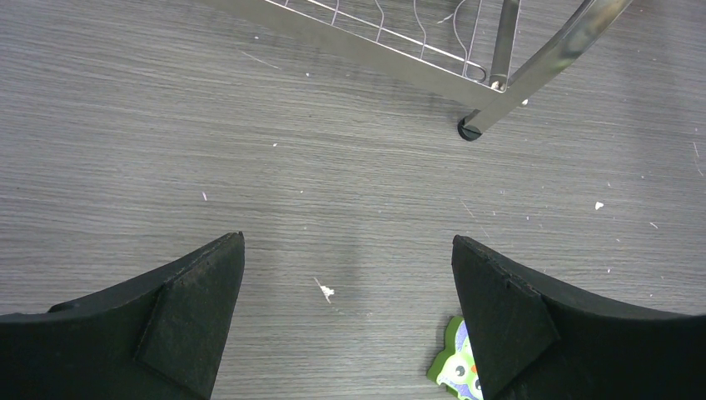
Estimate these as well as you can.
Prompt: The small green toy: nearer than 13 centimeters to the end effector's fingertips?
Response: nope

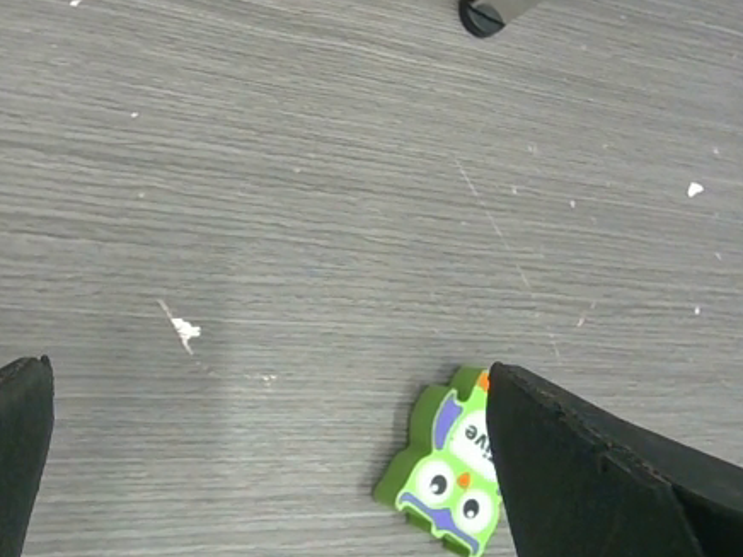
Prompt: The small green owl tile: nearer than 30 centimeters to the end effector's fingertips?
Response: yep

